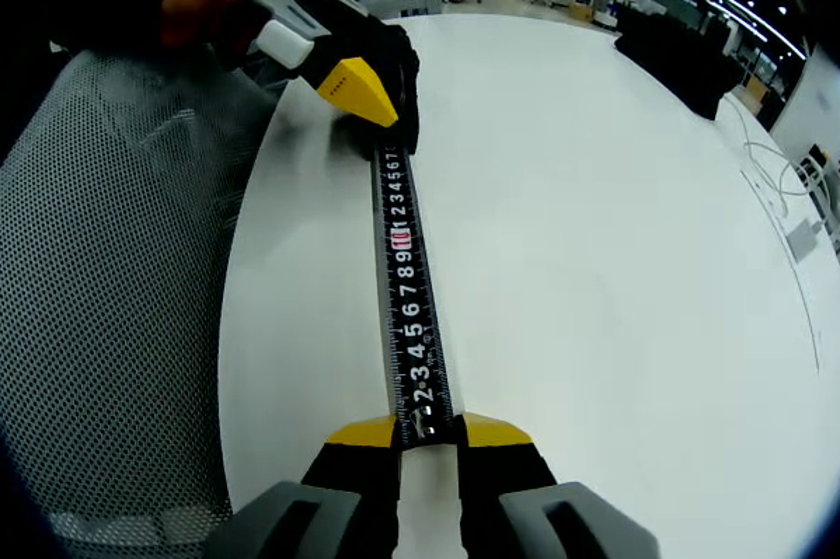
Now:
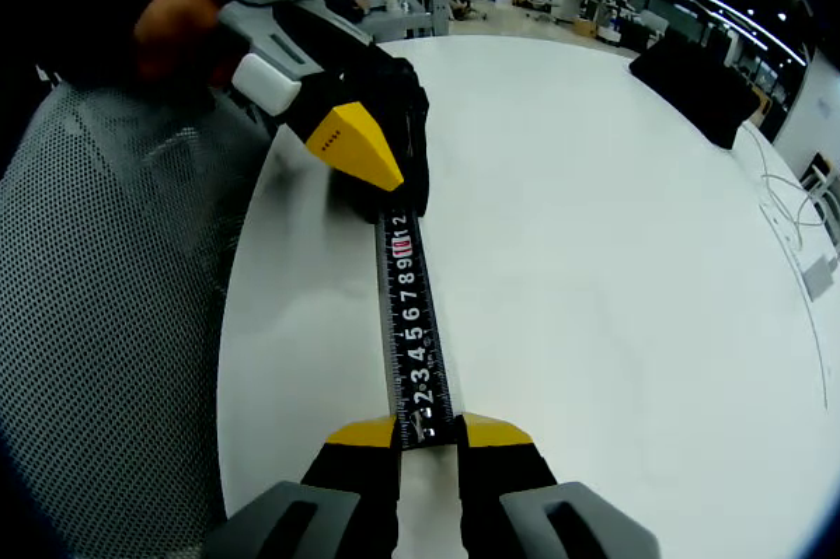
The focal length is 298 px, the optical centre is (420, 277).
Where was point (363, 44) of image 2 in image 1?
[363, 15]
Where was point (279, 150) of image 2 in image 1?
[283, 113]
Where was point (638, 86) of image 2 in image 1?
[624, 61]
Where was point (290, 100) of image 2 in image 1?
[305, 55]
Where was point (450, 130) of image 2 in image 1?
[443, 96]
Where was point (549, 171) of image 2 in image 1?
[533, 129]
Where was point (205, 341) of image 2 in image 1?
[216, 284]
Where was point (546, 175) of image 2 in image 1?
[530, 132]
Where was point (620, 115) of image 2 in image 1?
[605, 86]
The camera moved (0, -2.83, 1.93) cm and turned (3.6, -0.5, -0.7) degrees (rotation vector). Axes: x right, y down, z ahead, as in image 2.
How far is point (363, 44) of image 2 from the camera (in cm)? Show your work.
Match in image 1: (363, 15)
Lens distortion: too large to triangulate
Depth: about 15.0 cm
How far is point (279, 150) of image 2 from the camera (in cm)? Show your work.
Match in image 1: (283, 113)
Lens distortion: too large to triangulate
Depth: about 23.7 cm
